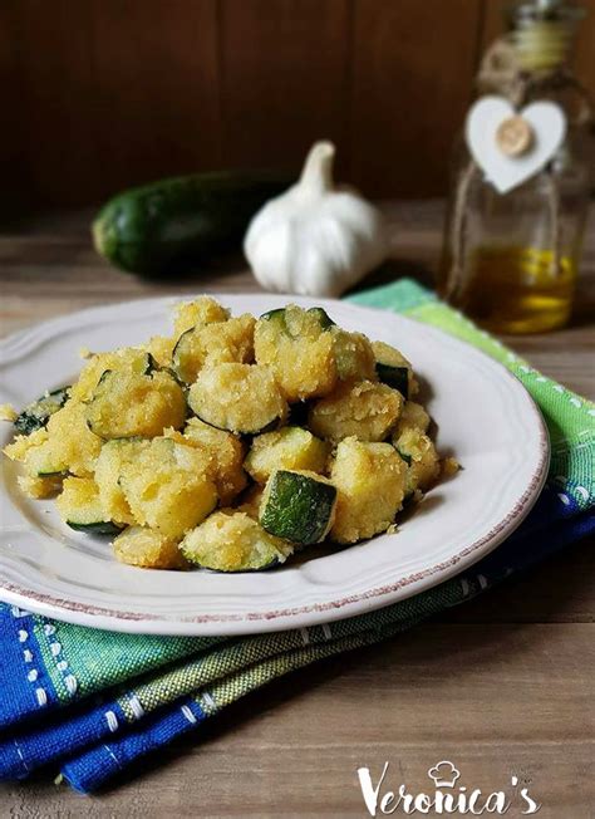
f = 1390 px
### Which object lies further away from the lens, the garlic bulb at column 315, row 234 or the fried zucchini piece at column 234, row 544?
The garlic bulb.

### In this picture, how far from the camera is the bottle neck at column 544, row 44?
~60.1 centimetres.

### For this image, determine the depth of the white wooden heart ornament at column 514, row 138.
~60.4 centimetres.

### Depth order question: does pixel column 3, row 315 come after pixel column 112, row 126 going away from the camera? Yes or no?
No.

### Out of pixel column 137, row 38 and pixel column 306, row 194, which one is the farther away?
Pixel column 137, row 38.

### The white wooden heart ornament at column 514, row 138 to the bottle neck at column 544, row 44, how far?
~4.2 centimetres.

### how far is it the fried zucchini piece at column 234, row 544 to the garlic bulb at column 315, row 234
~25.7 centimetres.

